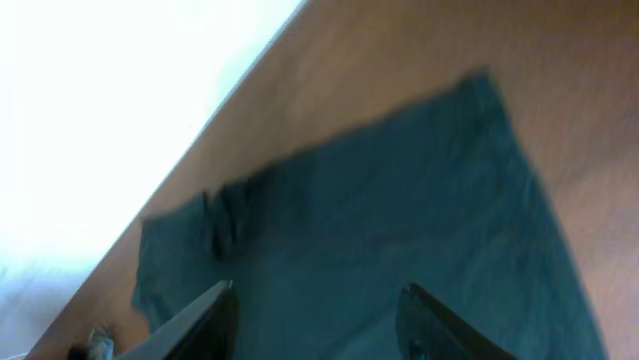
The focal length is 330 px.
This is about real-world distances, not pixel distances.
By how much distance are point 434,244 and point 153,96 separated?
1.507ft

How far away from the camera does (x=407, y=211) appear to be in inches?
15.05

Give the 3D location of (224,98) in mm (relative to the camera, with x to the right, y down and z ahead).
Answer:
(-166, -144, 581)

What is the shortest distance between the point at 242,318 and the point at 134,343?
328 mm

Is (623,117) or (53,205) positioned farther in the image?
(53,205)

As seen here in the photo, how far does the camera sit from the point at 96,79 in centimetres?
43.7

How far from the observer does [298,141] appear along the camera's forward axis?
48.3cm

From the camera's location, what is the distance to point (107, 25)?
1.285 ft

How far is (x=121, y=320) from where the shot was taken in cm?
70.4

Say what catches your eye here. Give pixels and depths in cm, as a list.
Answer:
- shirt [379, 220]: 40.0 cm
- white wall [100, 100]: 46.3 cm

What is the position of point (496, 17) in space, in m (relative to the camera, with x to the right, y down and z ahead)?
(0.197, -0.176, 0.352)

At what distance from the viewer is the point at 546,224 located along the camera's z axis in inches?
12.09

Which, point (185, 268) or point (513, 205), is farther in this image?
point (185, 268)

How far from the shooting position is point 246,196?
20.90 inches

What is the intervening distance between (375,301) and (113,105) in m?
0.47

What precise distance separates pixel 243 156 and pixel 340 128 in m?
0.19

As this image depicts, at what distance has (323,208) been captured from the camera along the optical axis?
17.58 inches

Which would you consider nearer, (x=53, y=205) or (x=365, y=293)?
(x=365, y=293)
